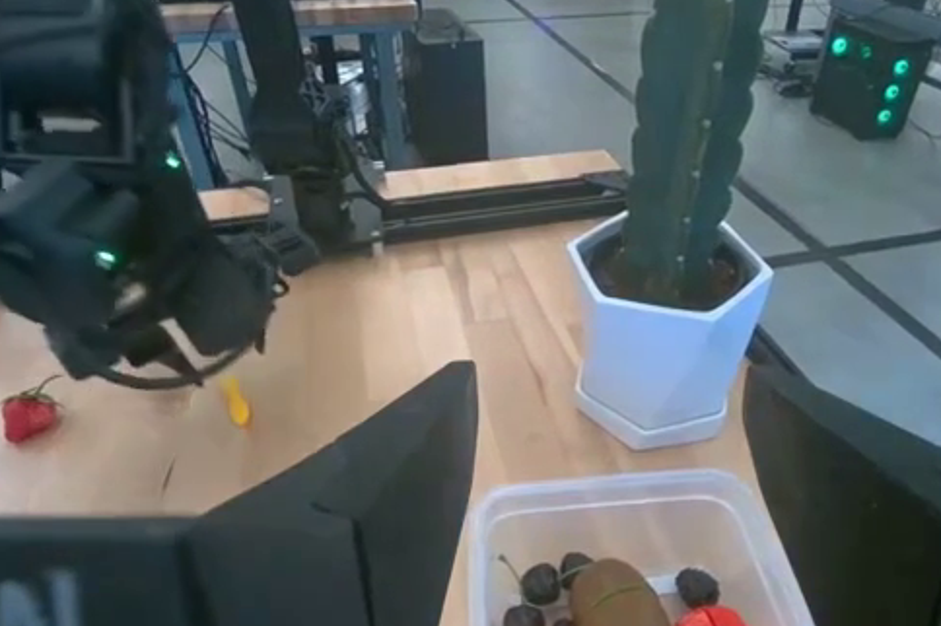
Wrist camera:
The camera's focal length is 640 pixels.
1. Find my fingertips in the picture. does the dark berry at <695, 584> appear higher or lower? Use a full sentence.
In the picture, the dark berry at <695, 584> appears lower than the fingertips.
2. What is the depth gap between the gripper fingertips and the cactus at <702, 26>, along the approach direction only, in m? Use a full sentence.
Along where the gripper points, the separation between its tips and the cactus at <702, 26> is 0.271 m.
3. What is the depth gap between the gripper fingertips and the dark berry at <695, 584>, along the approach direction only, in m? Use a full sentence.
Along where the gripper points, the separation between its tips and the dark berry at <695, 584> is 0.194 m.
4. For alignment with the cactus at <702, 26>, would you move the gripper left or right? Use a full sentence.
In the photo, the cactus at <702, 26> is found to the right of the gripper.
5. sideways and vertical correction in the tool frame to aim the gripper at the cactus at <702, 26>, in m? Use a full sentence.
To center the cactus at <702, 26> on the tool axis, the gripper moves 0.072 m right and 0.076 m up.
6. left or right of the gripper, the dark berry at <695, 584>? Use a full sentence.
Relative to my fingers, the dark berry at <695, 584> is on my right.
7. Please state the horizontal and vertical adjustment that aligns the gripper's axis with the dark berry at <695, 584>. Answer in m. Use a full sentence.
The in-plane displacement from the gripper axis to the dark berry at <695, 584> amounts to 0.076 m right and 0.230 m down.
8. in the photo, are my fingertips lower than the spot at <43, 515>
No.
